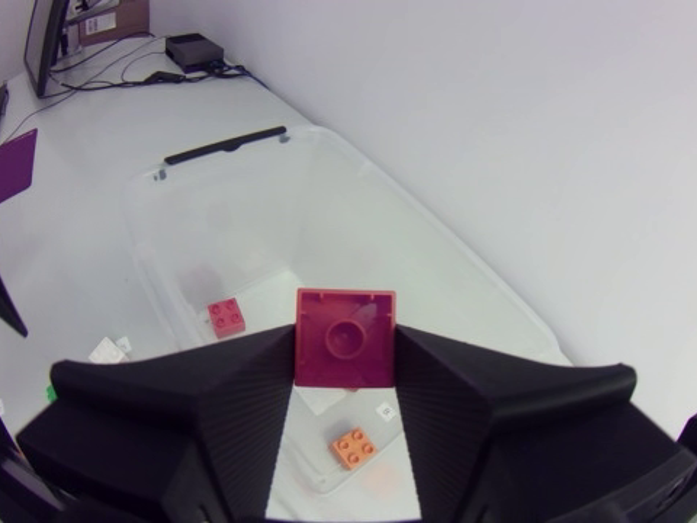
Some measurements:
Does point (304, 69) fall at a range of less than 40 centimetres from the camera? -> No
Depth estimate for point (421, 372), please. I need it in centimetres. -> Looks like 7.3 centimetres.
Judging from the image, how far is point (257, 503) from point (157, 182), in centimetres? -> Roughly 21.9 centimetres.
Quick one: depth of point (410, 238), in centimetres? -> Its depth is about 24.9 centimetres.
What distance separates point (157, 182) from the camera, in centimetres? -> About 20.7 centimetres.
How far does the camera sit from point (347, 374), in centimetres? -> 10.2 centimetres from the camera.
